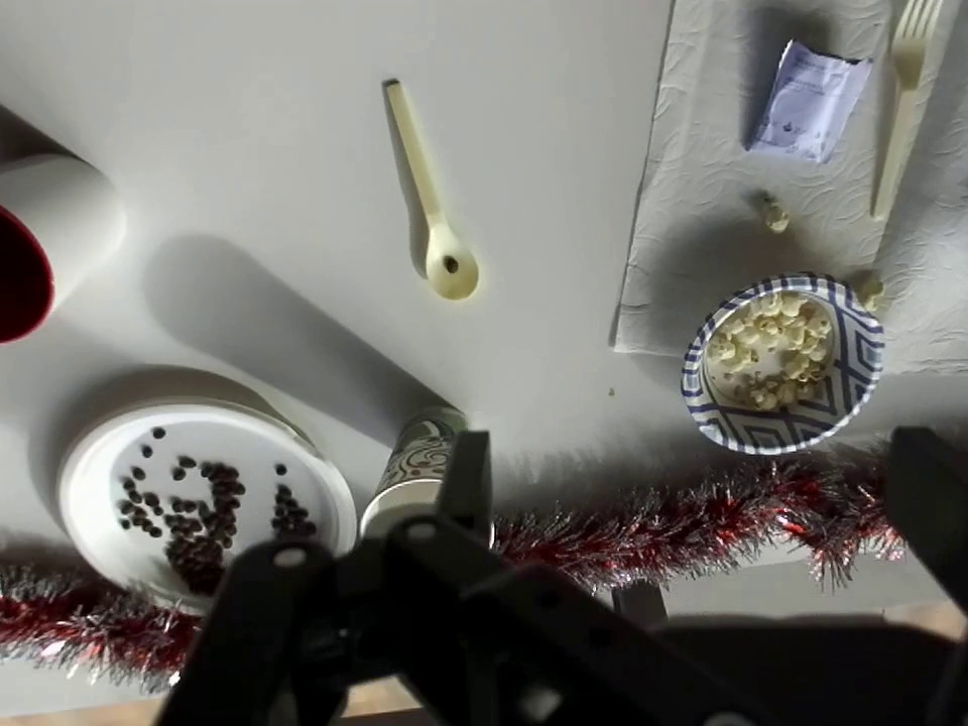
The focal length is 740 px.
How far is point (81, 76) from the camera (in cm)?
44.5
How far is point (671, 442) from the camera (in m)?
0.598
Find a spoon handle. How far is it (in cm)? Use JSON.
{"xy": [398, 104], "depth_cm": 46.2}
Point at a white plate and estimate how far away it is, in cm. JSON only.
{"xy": [223, 432], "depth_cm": 56.6}
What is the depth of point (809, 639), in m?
0.093
